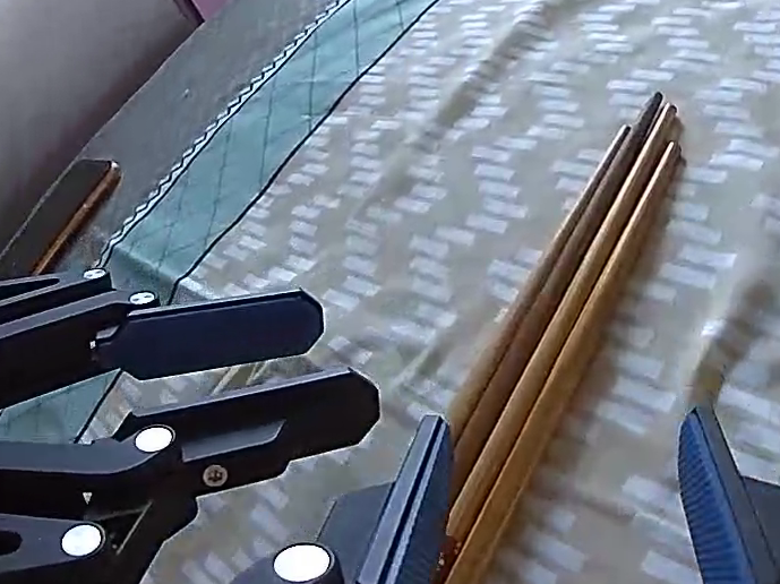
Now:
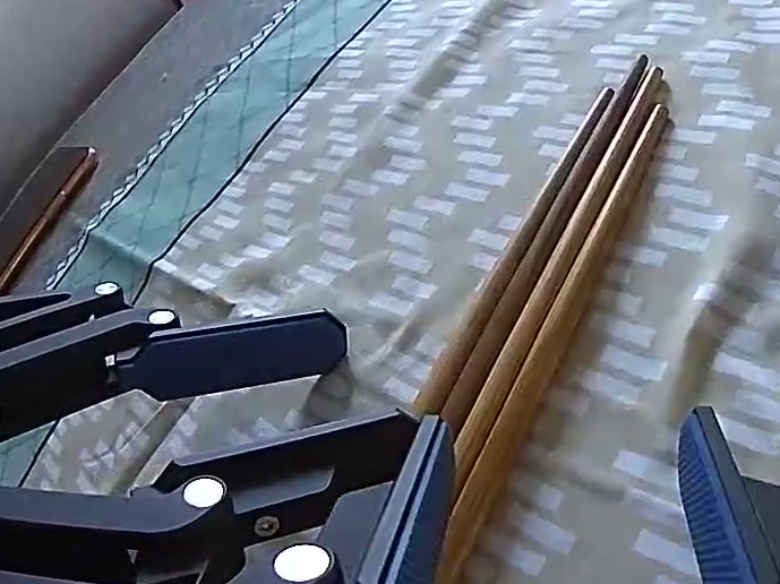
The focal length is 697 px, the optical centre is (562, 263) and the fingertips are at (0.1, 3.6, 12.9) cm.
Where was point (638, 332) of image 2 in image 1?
[648, 364]
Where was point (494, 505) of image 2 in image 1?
[510, 526]
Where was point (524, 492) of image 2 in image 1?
[538, 514]
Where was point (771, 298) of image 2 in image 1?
[774, 334]
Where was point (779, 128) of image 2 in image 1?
out of view
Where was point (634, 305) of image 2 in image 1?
[645, 338]
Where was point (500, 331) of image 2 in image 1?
[519, 360]
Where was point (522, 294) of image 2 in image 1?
[539, 326]
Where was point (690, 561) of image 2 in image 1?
[693, 578]
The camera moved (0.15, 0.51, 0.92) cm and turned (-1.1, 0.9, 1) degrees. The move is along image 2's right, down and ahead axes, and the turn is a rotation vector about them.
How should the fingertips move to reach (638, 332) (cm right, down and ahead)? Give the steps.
Same point in image 1: (648, 364)
Lens distortion: small
Corrected for the turn = (648, 364) rotated by (1.1, -0.9, -1) degrees = (638, 349)
Disparity in y = 349 - 332 = 17 px
Pixels from centre = 349 - 263 = 86 px
Depth = (focal length * move down - pixels from centre * move ahead) / disparity = (697 * 0.51 - 86 * 0.92) / 17 = (355.47 - 79.12) / 17 = 276.35 / 17 = 16.3 cm
Right of the camera = (x - centre x) * depth / focal length = (638 - 562) * 16.3 / 697 = 1.8 cm
Down from the camera = (y - centre y) * depth / focal length = (332 - 263) * 16.3 / 697 = 1.6 cm
Offset = (right, down, depth) - fingertips = (1.8, 1.6, 16.3) - (0.1, 3.6, 12.9) = (1.7, -2.0, 3.4) cm
Is that point where the fingertips would close? no
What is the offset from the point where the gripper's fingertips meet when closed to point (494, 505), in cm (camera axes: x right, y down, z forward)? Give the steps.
Same point in image 1: (510, 526)
Lens distortion: too large to triangulate
Depth: about 14.0 cm
Right of the camera: about -1.4 cm
Down from the camera: about 5.1 cm
Offset = (right, down, depth) - fingertips = (-1.4, 5.1, 14.0) - (0.1, 3.6, 12.9) = (-1.5, 1.5, 1.1) cm
Is that point where the fingertips would close? maybe
